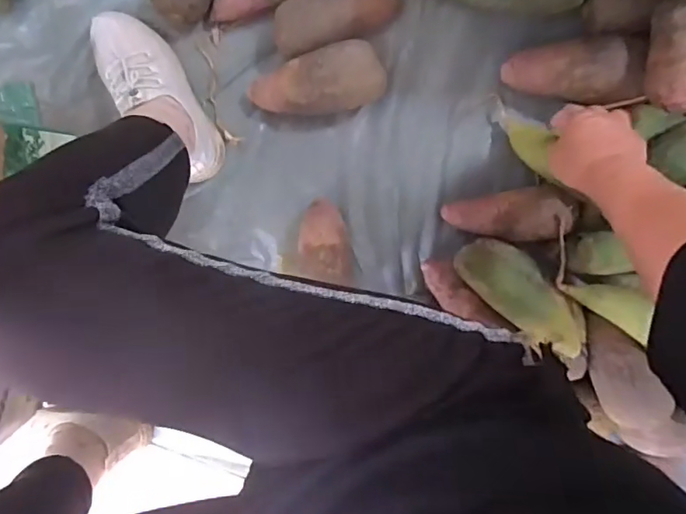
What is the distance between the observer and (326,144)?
66.8 centimetres

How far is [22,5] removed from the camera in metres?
0.594

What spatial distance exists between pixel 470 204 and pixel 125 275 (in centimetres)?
46.5

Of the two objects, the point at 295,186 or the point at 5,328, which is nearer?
the point at 5,328

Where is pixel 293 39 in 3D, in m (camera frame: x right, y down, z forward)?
(-0.062, -0.263, 0.594)

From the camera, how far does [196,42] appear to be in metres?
0.621

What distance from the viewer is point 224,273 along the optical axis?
323 mm

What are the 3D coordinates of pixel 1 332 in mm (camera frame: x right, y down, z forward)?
(-196, 44, 265)

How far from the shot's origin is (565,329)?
668 mm

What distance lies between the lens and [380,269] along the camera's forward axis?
692 mm

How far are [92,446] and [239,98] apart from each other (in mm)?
480

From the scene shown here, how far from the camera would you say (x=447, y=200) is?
27.31 inches

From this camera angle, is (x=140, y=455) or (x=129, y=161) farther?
(x=140, y=455)

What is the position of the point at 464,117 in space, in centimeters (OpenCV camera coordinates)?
(15.0, -18.3, 68.2)

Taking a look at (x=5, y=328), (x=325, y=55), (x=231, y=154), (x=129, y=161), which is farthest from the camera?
(x=231, y=154)

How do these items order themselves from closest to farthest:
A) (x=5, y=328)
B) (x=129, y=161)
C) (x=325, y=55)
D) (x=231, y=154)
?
(x=5, y=328), (x=129, y=161), (x=325, y=55), (x=231, y=154)

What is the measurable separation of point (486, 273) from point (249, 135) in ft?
1.107

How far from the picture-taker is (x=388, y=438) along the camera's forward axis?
335 mm

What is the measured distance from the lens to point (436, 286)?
67.4 centimetres

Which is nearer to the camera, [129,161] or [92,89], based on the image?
[129,161]

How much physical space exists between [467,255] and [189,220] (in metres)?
0.357

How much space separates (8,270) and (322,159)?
0.459m

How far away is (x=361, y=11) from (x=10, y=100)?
1.577 ft
